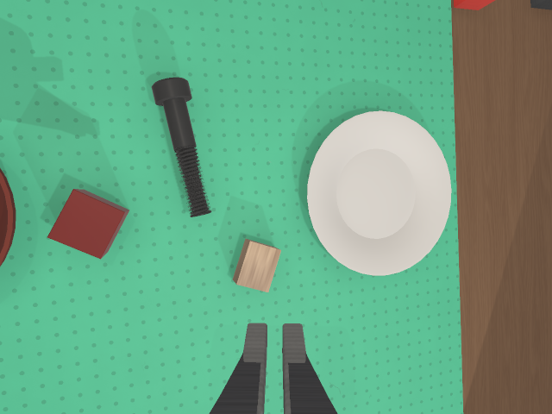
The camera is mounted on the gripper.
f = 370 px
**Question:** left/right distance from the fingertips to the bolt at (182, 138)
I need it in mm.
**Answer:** 78 millimetres to the left

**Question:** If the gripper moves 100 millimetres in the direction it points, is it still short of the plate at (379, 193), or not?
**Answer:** yes

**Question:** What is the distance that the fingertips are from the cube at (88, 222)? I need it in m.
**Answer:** 0.225 metres

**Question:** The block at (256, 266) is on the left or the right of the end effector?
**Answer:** left

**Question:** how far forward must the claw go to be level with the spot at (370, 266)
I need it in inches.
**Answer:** 10.4 inches

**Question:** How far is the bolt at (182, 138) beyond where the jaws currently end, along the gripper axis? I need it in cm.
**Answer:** 21.9 centimetres

